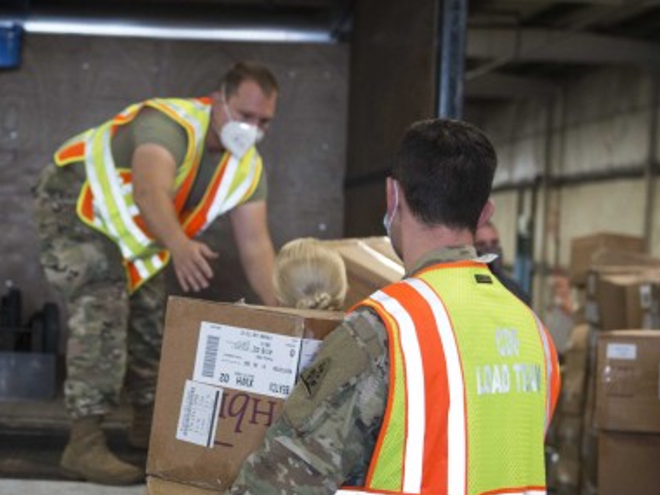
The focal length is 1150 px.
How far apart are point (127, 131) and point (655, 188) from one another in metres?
12.0

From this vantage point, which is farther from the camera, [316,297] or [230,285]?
[230,285]

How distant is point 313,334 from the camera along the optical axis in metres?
2.08

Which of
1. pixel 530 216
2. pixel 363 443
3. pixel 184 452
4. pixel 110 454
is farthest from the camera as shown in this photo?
pixel 530 216

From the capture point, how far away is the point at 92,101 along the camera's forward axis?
5.53 metres

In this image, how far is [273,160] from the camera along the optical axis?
18.3 feet

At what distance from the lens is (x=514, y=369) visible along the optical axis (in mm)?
1907

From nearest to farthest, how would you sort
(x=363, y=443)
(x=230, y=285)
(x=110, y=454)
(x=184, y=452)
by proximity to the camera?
(x=363, y=443), (x=184, y=452), (x=110, y=454), (x=230, y=285)

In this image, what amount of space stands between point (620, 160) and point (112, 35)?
11570 millimetres

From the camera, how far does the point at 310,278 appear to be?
8.15 feet

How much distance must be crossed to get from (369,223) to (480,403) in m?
3.06

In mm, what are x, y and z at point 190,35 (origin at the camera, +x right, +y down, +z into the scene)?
(-675, -1022, 5534)

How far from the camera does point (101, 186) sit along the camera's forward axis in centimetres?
368

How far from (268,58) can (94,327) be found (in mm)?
2268

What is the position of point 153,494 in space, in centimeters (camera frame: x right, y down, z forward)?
(-35, 48, 224)

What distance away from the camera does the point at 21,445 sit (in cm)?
379

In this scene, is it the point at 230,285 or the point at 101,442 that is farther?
the point at 230,285

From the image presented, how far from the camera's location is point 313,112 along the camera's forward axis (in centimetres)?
559

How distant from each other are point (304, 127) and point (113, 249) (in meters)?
2.03

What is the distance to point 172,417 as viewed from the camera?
2211mm

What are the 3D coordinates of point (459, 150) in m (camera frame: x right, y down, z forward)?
(0.22, -0.16, 1.92)

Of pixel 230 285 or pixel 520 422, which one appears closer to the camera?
pixel 520 422

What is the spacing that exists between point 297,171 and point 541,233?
14.9 meters
